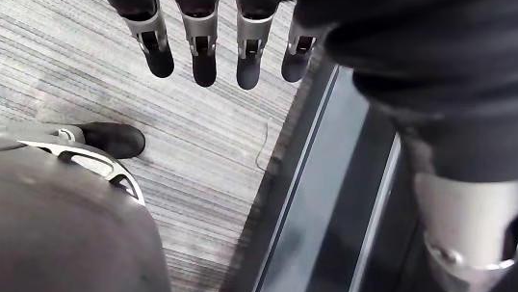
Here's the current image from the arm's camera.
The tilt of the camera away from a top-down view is 25 deg.
